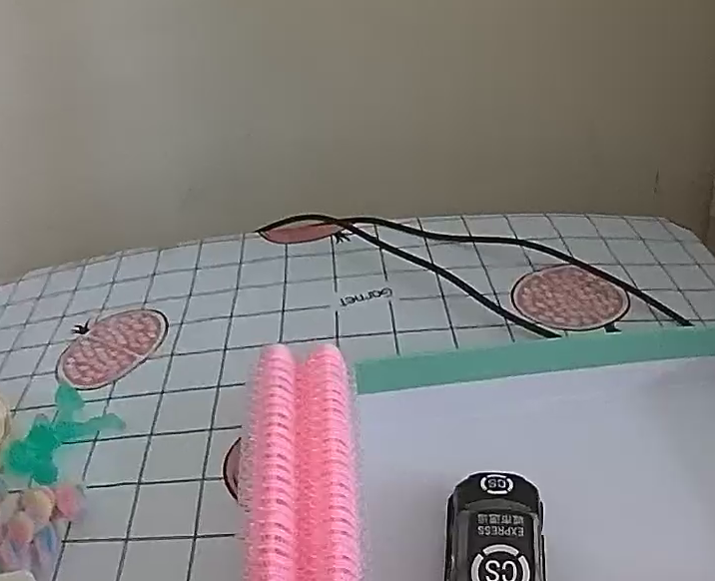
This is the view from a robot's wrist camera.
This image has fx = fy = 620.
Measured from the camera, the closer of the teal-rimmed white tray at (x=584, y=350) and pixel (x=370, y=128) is the teal-rimmed white tray at (x=584, y=350).
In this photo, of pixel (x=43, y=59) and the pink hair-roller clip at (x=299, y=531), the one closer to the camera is the pink hair-roller clip at (x=299, y=531).
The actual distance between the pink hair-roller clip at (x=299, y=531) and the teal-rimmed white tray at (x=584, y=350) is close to 17.8 cm.
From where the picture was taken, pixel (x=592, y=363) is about 25.2 cm away.
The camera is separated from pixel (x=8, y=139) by 45.4 cm.
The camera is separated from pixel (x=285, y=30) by 43.0 cm.
